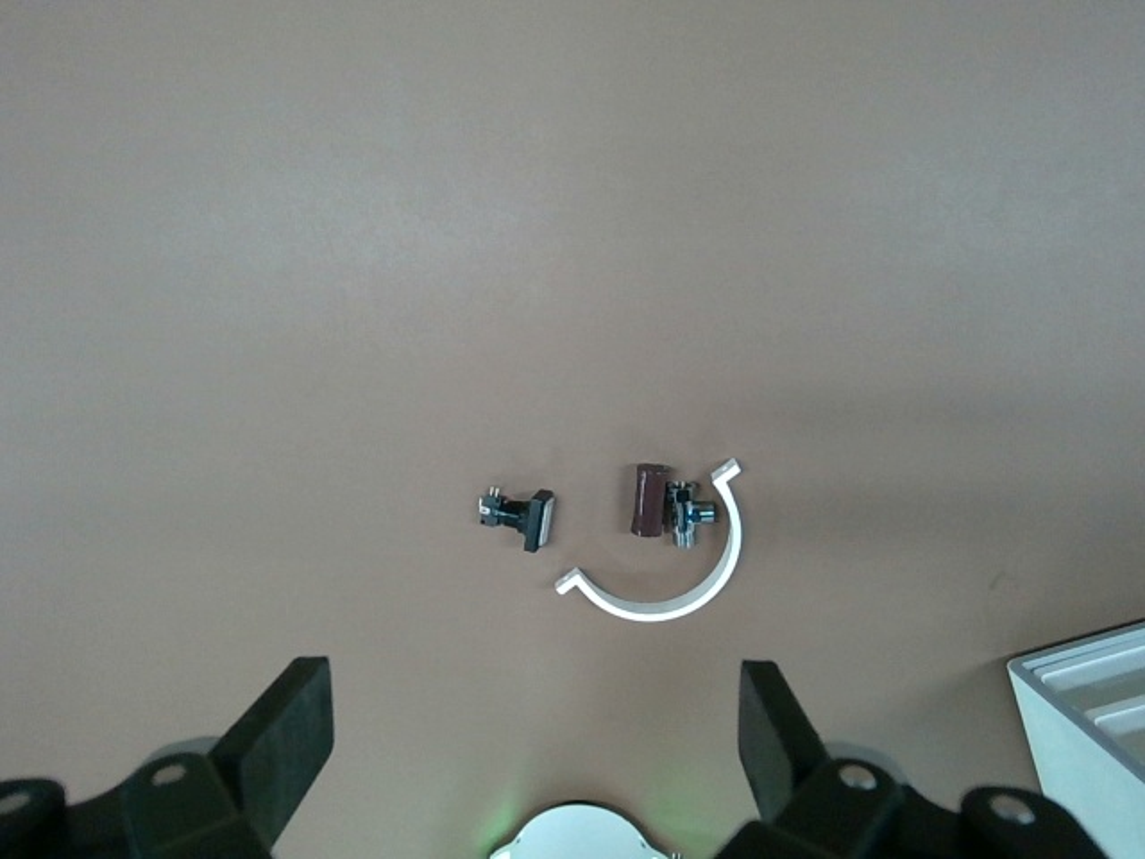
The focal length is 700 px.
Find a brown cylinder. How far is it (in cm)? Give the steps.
Position in the image: (650, 473)
Opposite edges: (647, 535), (654, 463)
Apparent span = √((654 - 647)² + (535 - 463)²) = 72 px
Real span ≈ 6.3 cm
Depth = focal length · real span / apparent span = 700 · 6.3 / 72 = 61.2 cm
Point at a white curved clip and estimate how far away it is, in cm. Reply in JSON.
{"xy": [646, 612], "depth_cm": 63.4}
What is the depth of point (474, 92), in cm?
57.0
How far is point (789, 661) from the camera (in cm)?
65.7
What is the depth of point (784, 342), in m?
0.599
